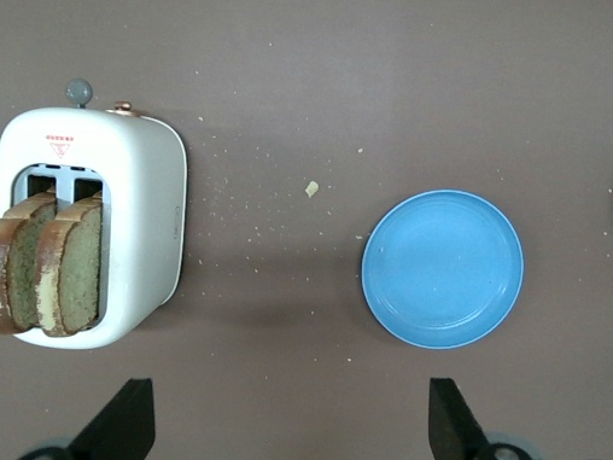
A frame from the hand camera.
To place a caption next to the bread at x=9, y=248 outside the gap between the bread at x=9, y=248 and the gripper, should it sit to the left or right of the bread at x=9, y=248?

left

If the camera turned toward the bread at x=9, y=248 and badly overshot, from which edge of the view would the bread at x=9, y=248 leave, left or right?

right

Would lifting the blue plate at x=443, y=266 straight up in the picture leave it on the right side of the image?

yes

